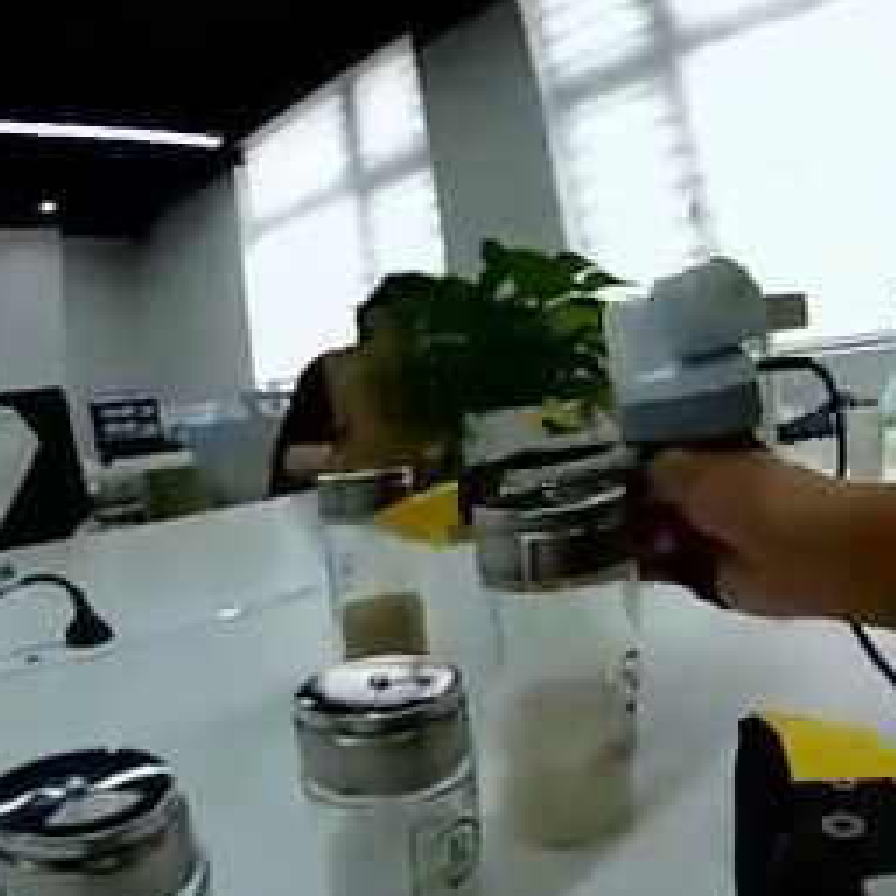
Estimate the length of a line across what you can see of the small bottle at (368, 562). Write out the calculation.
Real span ~ 4.7 cm
Endpoints: (331, 567), (414, 558)
Span in pixels = sqrt((414 - 331)**2 + (567 - 558)**2) = 83 px
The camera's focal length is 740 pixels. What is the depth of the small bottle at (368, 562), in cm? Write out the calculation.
Depth = focal length * real span / span in pixels = 740 * 4.7 / 83 = 41.9 cm
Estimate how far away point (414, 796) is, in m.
0.163
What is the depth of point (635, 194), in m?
2.497
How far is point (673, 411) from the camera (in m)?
0.284
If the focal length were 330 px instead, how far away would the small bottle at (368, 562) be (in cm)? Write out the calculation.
Depth = focal length * real span / span in pixels = 330 * 4.7 / 83 = 18.7 cm
